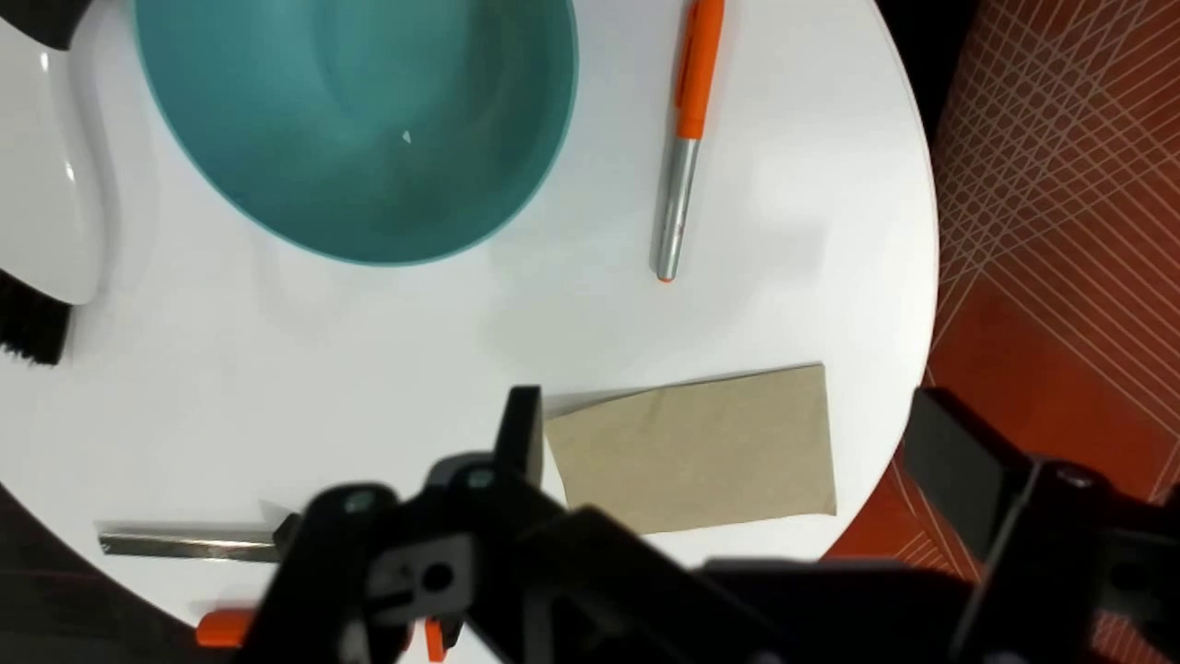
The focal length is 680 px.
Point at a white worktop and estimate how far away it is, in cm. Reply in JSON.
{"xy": [387, 369], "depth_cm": 40.0}
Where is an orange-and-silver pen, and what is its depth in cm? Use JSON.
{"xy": [688, 138], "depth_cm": 32.7}
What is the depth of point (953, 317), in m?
0.696
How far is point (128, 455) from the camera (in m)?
0.435
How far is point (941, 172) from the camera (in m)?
0.665
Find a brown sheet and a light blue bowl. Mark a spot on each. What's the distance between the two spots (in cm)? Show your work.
Brown sheet: pixel (705, 452), depth ≈ 41.9 cm
Light blue bowl: pixel (359, 175), depth ≈ 32.3 cm
Gap in the image plane ≈ 23.4 cm
Depth gap = 41.9 − 32.3 = 9.6 cm
Total distance = √(gap in the image plane² + depth gap²) = √(23.4² + 9.6²) = 25.3 cm
